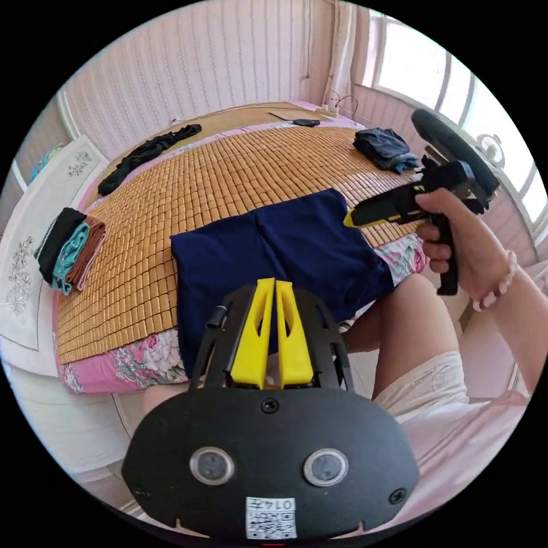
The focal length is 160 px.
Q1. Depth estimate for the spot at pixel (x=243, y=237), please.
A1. 398 millimeters.

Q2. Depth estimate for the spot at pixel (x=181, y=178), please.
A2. 546 millimeters.

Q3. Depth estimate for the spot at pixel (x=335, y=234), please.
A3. 391 millimeters.

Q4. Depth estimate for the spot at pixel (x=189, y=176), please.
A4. 546 millimeters.

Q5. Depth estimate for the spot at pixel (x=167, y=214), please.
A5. 465 millimeters.

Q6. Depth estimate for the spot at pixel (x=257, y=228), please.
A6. 406 millimeters.

